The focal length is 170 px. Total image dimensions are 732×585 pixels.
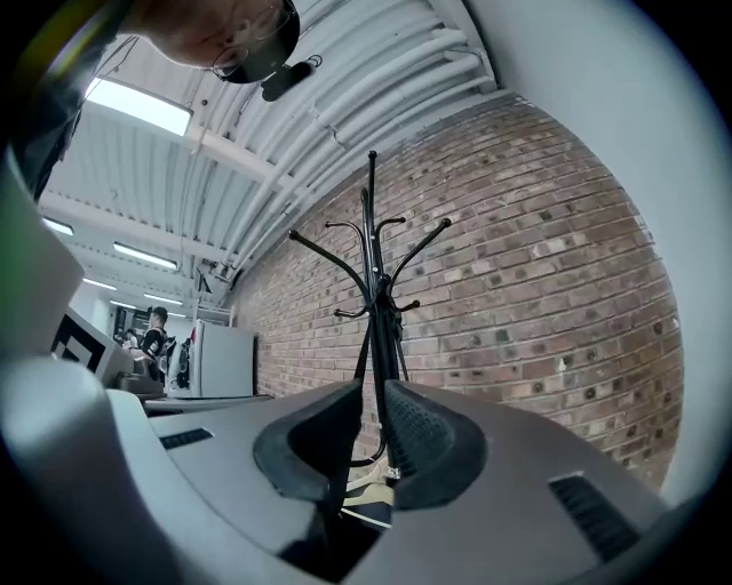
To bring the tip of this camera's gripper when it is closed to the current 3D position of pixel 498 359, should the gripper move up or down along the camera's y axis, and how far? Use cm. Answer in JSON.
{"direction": "down", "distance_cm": 14.5}

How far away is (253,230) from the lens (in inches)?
63.24

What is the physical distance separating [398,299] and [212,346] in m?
1.629

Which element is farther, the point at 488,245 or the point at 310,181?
the point at 310,181

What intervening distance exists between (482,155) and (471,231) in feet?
1.353

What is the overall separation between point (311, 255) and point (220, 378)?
1.366 meters

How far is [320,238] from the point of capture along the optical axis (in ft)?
3.877

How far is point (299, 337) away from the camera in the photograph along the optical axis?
1079 millimetres

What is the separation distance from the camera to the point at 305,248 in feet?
4.228

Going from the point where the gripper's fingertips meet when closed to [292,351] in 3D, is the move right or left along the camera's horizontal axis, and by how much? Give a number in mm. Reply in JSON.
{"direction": "left", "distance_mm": 522}

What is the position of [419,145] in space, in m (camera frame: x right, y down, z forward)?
(0.297, -0.877, 0.813)

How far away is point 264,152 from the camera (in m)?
1.146

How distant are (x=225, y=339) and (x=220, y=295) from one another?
282.8 centimetres

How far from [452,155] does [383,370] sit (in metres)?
0.976

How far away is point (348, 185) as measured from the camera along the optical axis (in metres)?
1.146

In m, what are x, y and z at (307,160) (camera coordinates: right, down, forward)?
(-0.466, -1.007, 1.070)

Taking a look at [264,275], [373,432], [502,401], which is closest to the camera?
[502,401]

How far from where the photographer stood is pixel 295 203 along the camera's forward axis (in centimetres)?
134.3

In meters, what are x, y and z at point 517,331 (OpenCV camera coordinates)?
(0.441, 0.114, 0.412)

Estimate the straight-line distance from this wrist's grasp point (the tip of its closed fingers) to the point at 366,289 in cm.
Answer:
28.0

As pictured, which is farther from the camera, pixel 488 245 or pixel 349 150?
pixel 349 150

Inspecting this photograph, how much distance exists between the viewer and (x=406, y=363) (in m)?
0.608

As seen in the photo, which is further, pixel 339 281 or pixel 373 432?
pixel 339 281

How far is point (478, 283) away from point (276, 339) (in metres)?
1.427

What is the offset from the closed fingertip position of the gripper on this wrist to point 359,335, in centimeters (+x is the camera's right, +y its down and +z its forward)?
(-3.5, 13.8, 66.6)

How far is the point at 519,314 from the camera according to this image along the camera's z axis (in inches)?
16.43

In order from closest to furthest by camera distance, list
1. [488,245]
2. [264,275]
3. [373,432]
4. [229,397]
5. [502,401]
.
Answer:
[502,401] → [488,245] → [373,432] → [229,397] → [264,275]
